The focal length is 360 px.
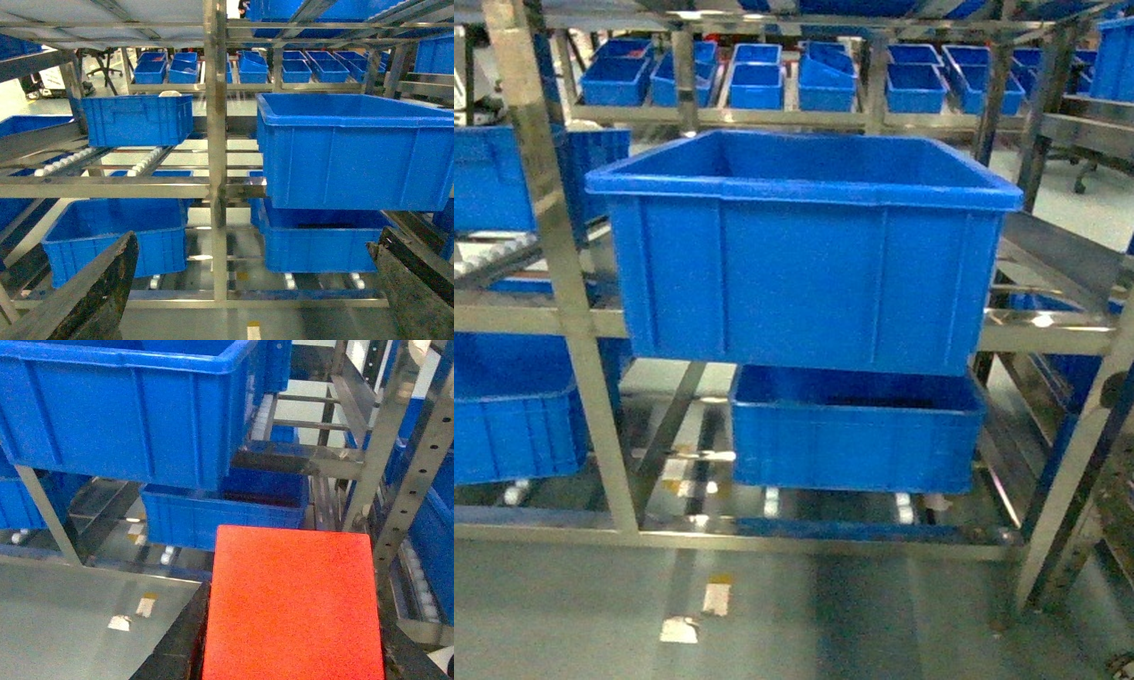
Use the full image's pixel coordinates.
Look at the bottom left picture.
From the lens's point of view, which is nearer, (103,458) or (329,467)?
(103,458)

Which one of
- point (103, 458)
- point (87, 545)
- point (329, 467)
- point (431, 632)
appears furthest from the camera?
point (87, 545)

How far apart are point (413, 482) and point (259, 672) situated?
0.65 m

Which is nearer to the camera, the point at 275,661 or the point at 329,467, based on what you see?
the point at 275,661

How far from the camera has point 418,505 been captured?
2.152ft

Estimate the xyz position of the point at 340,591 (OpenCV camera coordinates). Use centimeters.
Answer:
(2.4, 1.7, 7.4)

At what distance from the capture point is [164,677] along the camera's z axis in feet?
0.21

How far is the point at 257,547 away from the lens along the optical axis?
0.08 metres

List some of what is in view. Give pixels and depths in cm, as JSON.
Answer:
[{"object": "magnetic block", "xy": [291, 603], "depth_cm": 7.4}]

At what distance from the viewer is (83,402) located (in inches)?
17.04

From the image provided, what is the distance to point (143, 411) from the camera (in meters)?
0.42

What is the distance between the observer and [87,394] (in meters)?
0.42

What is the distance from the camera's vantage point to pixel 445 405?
517mm

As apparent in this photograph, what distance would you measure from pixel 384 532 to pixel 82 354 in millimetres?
622

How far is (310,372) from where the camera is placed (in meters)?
1.17

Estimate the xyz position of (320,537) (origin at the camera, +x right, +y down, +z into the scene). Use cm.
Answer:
(2.1, 0.6, 7.9)

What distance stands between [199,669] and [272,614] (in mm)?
18

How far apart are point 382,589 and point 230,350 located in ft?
2.17
